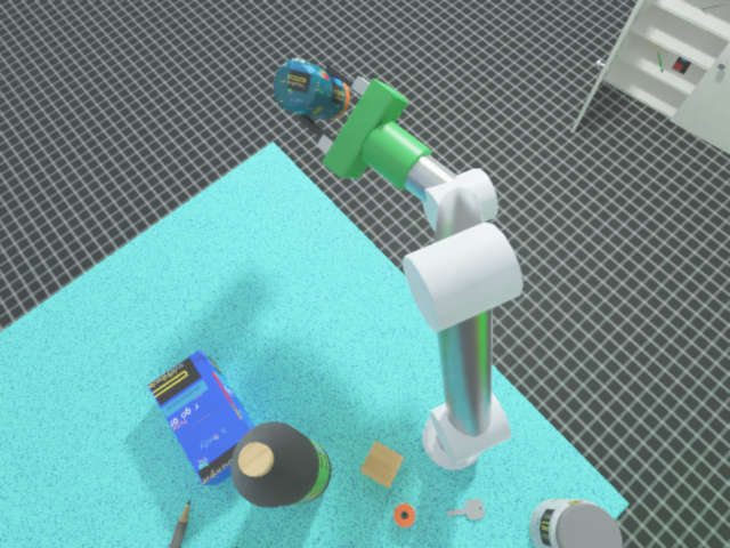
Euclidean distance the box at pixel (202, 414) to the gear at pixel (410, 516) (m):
0.329
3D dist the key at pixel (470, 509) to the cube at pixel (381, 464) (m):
0.147
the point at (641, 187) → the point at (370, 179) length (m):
1.057
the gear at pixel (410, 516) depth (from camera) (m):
0.727
